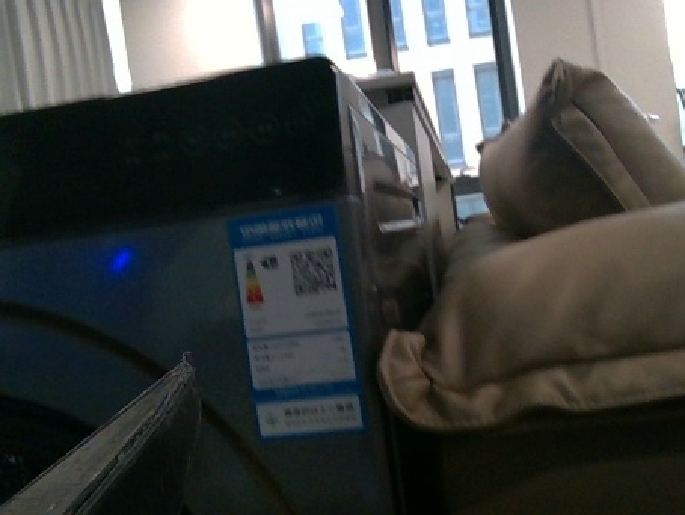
How far away does pixel (569,70) sit from the point where this was shot?
Answer:
63.8 cm
If I'm looking through this camera, how far away is pixel (605,361)?
Answer:
33.6 cm
Estimate how far from the lens pixel (361,243) is.
Answer:
35.2 cm
How far away from the viewer does pixel (41,343) sit?
Answer:
39.2 cm
What's the range from the camera to pixel (157,484)?
Answer:
8.5 cm
